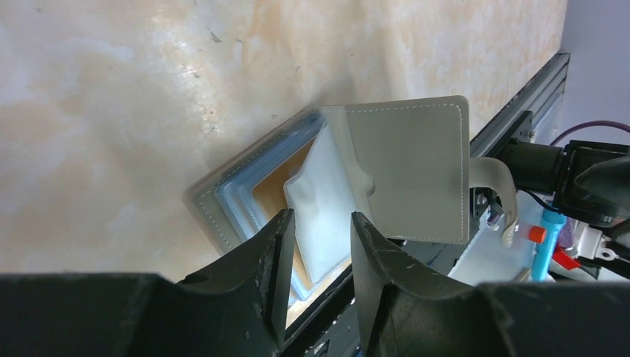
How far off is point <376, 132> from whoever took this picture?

Somewhere near 17.0 cm.

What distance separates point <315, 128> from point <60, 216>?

Somewhere around 11.5 cm.

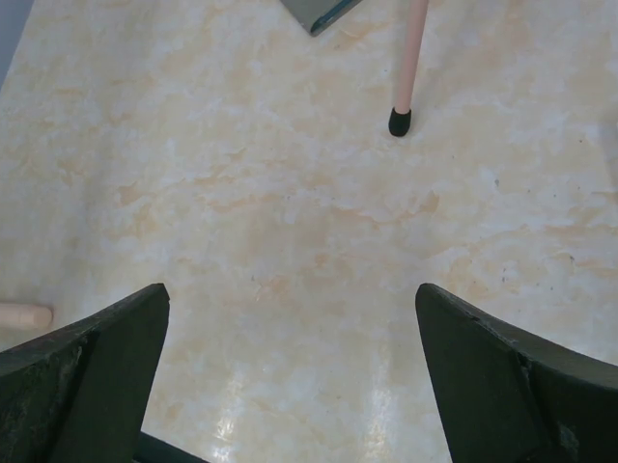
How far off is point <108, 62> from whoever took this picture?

Somewhere near 57.1 cm.

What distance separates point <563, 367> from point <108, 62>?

Somewhere around 64.5 cm.

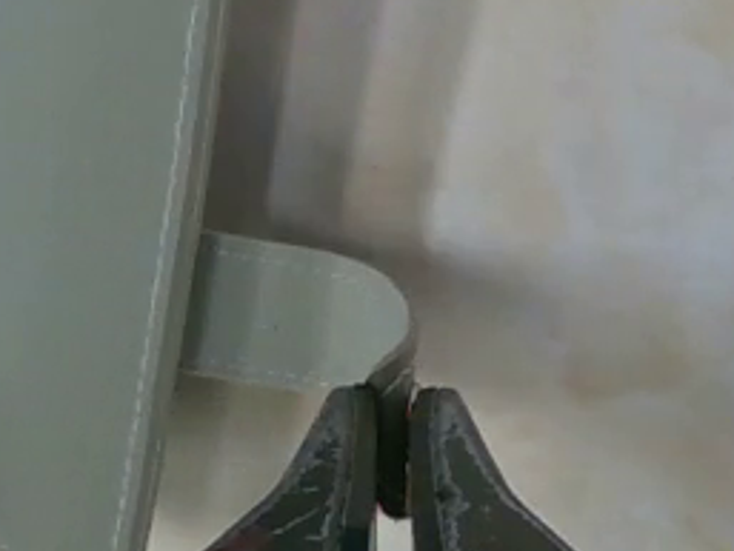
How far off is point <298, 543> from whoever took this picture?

Somewhere near 9.6 cm.

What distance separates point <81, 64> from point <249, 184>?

Somewhere around 3.3 cm.

